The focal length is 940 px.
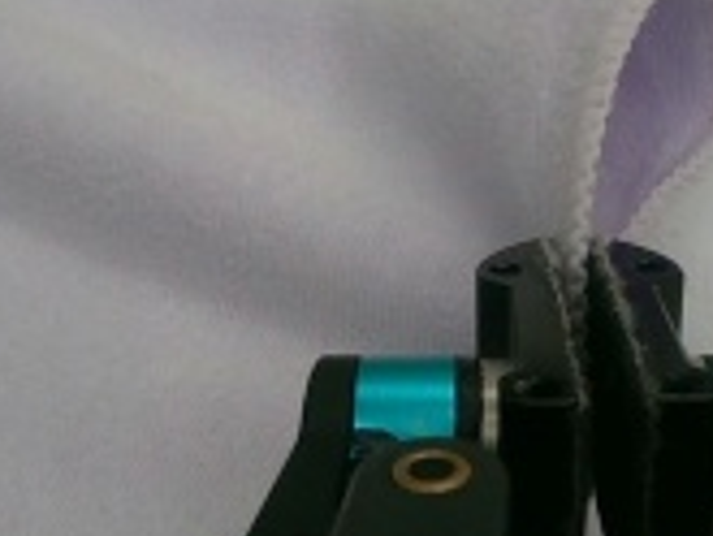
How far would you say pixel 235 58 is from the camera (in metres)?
0.176

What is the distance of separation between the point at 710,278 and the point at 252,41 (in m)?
0.093

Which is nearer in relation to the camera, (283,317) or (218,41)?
(283,317)

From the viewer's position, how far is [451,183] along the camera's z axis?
5.52 inches

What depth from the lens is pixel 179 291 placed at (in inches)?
6.16

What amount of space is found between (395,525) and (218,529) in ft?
0.239

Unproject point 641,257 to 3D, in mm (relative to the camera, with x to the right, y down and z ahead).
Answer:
(31, -1, 99)

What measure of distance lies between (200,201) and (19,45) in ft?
0.176

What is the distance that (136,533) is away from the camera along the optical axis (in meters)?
0.134

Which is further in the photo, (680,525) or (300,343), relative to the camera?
(300,343)

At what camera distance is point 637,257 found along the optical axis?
0.099m

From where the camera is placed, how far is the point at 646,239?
13.8 cm

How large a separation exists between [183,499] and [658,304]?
0.252ft

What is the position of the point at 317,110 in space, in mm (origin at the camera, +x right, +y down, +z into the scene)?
(-6, -27, 164)

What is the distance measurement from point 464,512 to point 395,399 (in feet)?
0.066

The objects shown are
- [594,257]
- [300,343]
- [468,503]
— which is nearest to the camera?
[468,503]

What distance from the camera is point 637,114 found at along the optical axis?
0.143 m

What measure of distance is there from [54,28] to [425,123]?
8.2cm

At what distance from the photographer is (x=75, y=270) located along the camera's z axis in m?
0.164

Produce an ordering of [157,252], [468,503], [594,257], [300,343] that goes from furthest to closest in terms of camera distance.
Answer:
[157,252]
[300,343]
[594,257]
[468,503]

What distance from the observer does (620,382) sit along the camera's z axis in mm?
84

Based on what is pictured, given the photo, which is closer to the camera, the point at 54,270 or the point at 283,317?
the point at 283,317

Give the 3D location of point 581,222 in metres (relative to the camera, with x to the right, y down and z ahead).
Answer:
(0.027, -0.005, 0.110)
